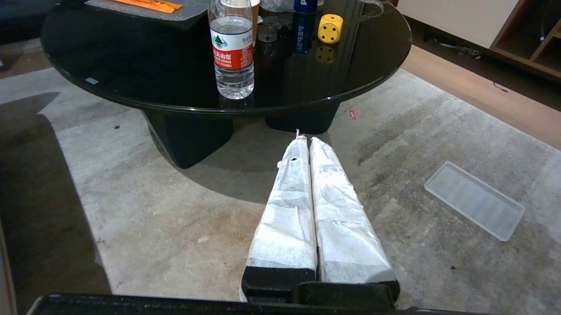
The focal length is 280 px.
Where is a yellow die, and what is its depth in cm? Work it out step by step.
Pixel: (330, 28)
Endpoints: (318, 26), (342, 31)
Span in pixels = sqrt((342 - 318)^2 + (31 - 26)^2) = 25 px
Actual span ≈ 5.3 cm
Distance from the camera = focal length * actual span / span in pixels = 280 * 5.3 / 25 = 59.4 cm
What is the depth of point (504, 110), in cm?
126.9
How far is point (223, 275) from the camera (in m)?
0.715
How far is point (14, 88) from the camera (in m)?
1.174
